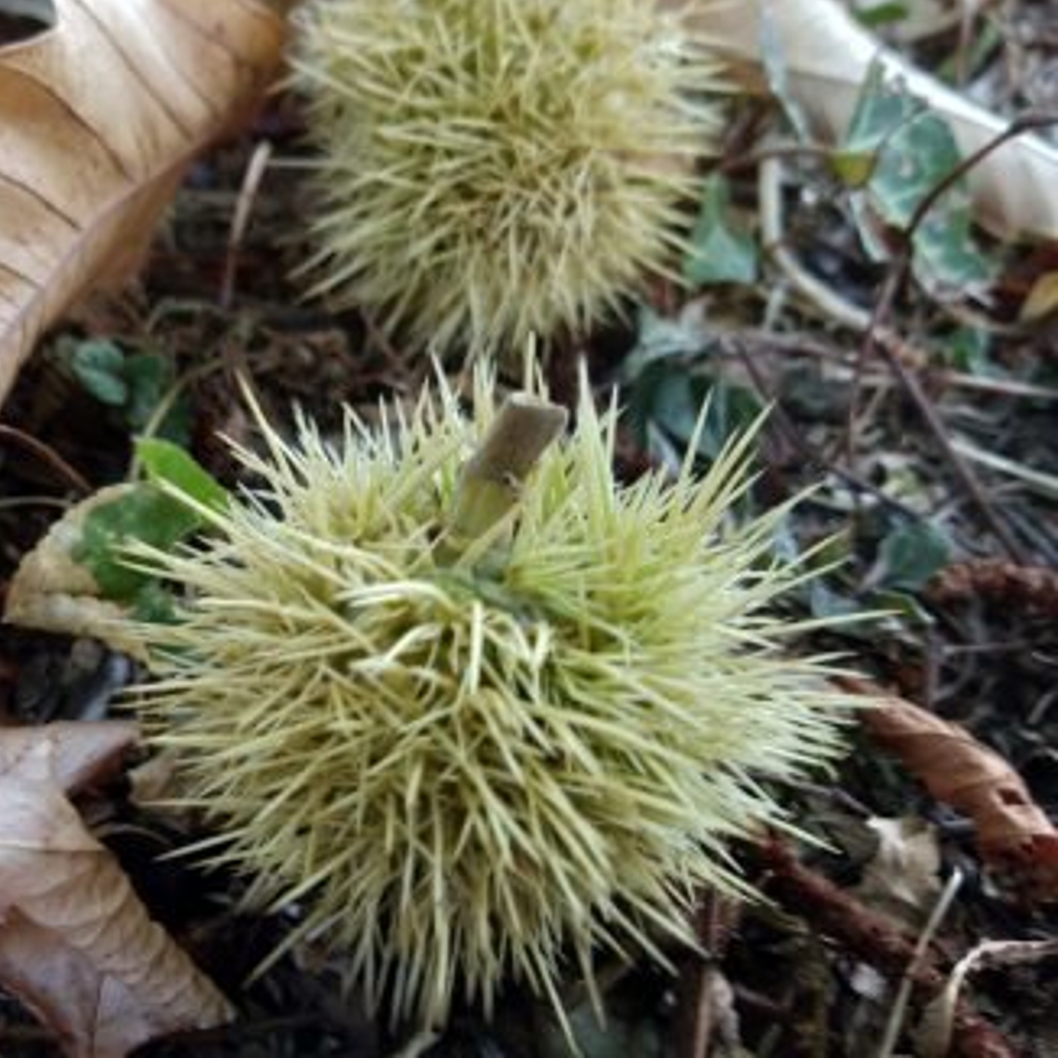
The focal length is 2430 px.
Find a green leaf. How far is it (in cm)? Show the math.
Pixel: (913, 180)
Edge pixels: (864, 82), (968, 283)
Size in pixels = sqrt((968 - 864)^2 + (283 - 82)^2) = 226 px
True size: about 3.1 cm
Distance = focal length * true size / size in pixels = 2430 * 3.1 / 226 = 33.3 cm
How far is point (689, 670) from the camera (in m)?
0.24
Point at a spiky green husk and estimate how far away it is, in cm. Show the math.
Pixel: (478, 699)
Edge pixels: (154, 679), (835, 731)
Size in pixels = sqrt((835 - 154)^2 + (731 - 679)^2) = 683 px
True size: about 6.9 cm
Distance = focal length * true size / size in pixels = 2430 * 6.9 / 683 = 24.5 cm
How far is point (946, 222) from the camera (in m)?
0.34
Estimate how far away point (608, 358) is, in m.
0.34
